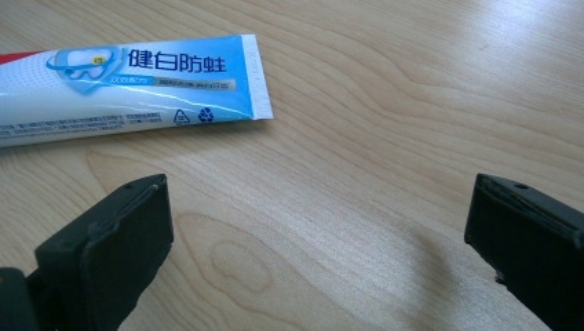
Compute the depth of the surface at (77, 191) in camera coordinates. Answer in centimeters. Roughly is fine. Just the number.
13

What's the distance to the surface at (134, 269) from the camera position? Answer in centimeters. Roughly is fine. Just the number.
7

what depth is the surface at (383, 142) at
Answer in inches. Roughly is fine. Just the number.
5

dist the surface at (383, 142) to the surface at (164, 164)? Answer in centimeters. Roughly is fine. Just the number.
10

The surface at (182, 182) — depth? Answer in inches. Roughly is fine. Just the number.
5

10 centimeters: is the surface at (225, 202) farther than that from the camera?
yes

